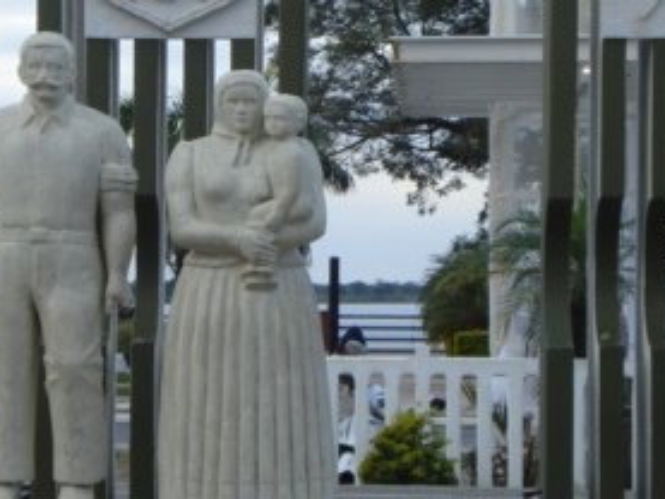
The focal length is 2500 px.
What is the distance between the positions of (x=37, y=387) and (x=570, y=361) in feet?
8.37

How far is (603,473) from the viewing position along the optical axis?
1195cm

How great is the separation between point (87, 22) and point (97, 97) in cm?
38

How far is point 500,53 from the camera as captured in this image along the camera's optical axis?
20307mm

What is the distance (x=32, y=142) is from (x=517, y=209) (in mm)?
13717

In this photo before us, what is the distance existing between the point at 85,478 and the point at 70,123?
61.2 inches

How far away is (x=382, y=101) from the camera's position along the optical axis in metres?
38.1

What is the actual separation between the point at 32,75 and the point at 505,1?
1306cm

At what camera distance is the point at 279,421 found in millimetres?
10622

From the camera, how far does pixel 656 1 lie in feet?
38.7

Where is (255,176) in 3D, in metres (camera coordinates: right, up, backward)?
(-0.33, 0.31, -10.69)

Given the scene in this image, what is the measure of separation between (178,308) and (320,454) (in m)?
0.87

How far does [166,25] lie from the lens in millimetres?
11713

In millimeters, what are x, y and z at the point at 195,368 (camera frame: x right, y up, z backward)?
(-583, -506, -10638)

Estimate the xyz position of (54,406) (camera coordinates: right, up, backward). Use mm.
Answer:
(-1222, -690, -10935)

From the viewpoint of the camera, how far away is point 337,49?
125 feet

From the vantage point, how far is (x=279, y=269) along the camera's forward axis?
35.1 ft

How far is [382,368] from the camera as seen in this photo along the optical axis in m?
16.2
